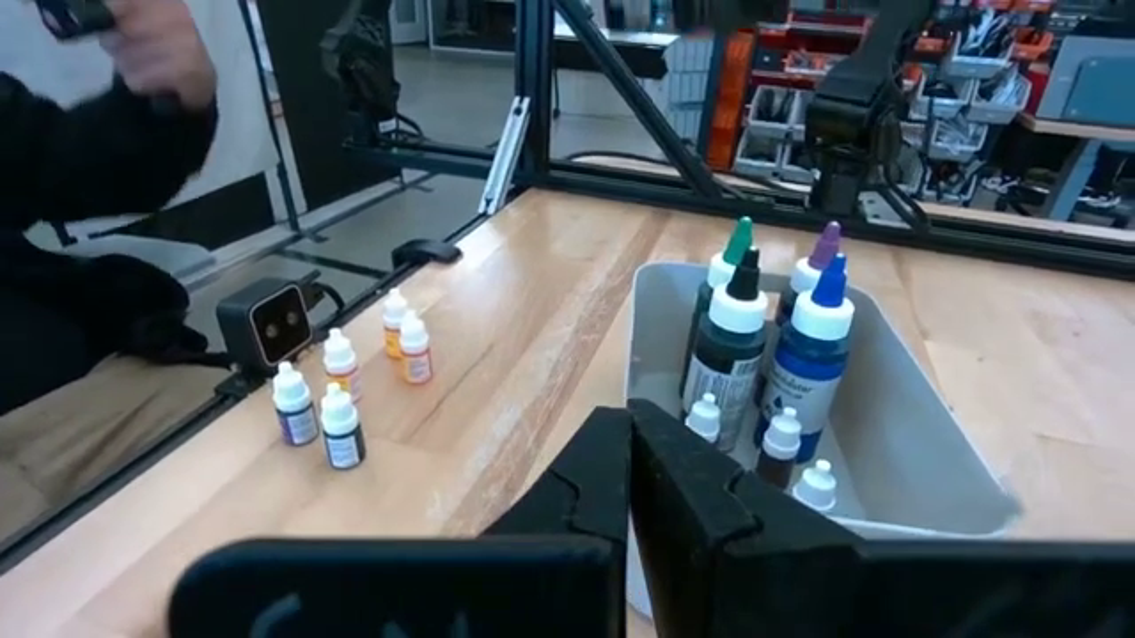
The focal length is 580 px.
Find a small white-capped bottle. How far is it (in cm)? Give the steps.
Pixel: (344, 440)
Edges: (331, 383), (350, 469)
Span in the image = sqrt((350 - 331)^2 + (469 - 383)^2) = 88 px
True span: about 4.8 cm
Distance from the camera = focal length * true span / span in the image = 580 * 4.8 / 88 = 31.6 cm
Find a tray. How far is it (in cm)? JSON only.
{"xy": [924, 493], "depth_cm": 23.9}
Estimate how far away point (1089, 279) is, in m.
0.557
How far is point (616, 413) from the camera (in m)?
0.097
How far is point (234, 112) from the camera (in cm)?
224.7
